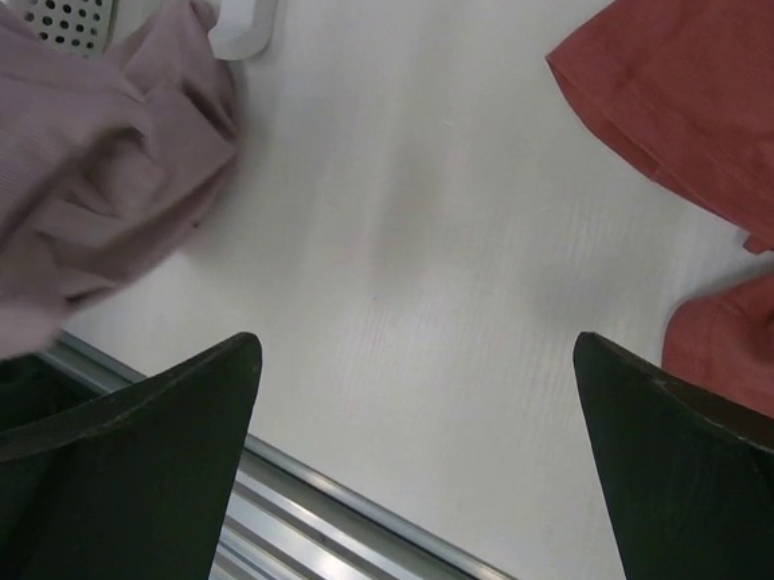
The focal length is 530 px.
**how far do the fingers have to go forward to get to the fabric at pixel (715,75)
Answer in millimeters.**
134mm

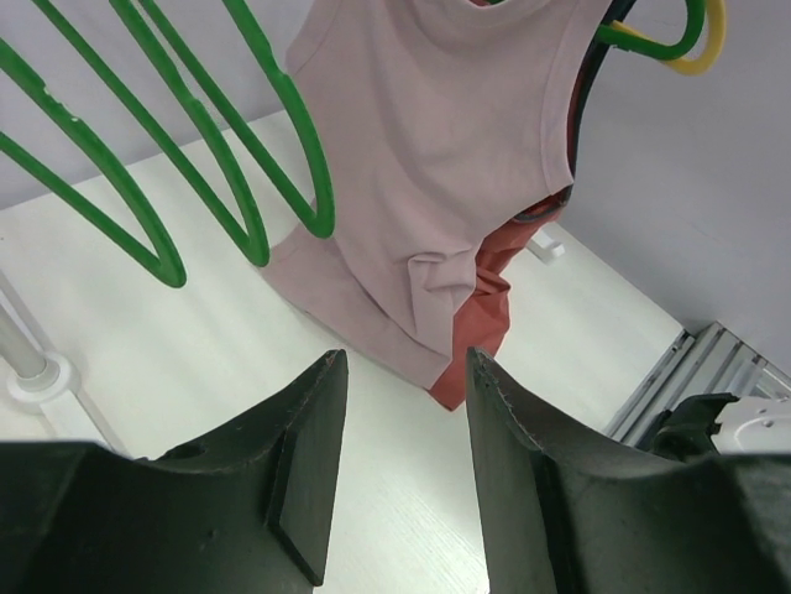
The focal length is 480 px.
**how far do the fingers have to go forward to get to the ribbed pink fabric at pixel (438,98)
Answer in millimeters.**
357mm

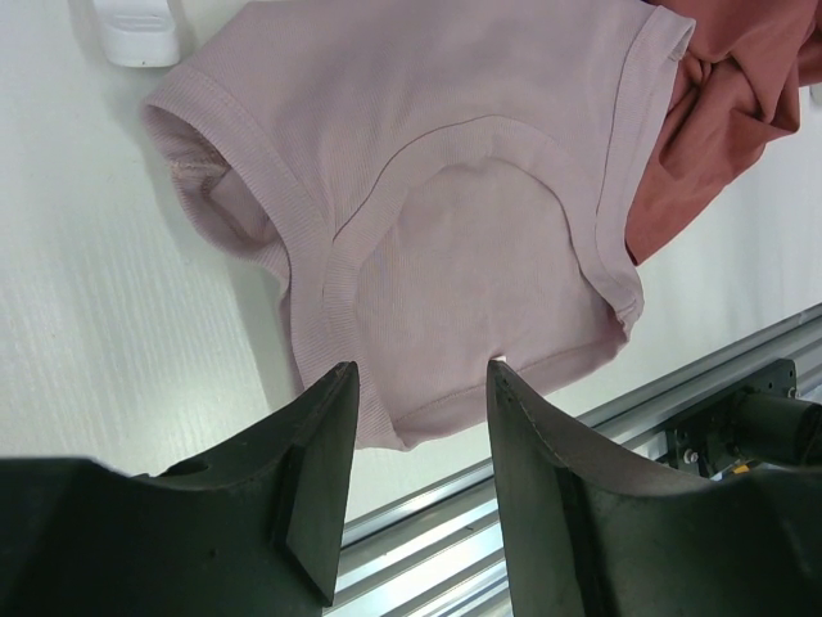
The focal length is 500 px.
**how far do the fingers have to go forward to get to the ribbed pink fabric at pixel (429,161)
Answer in millimeters.**
150mm

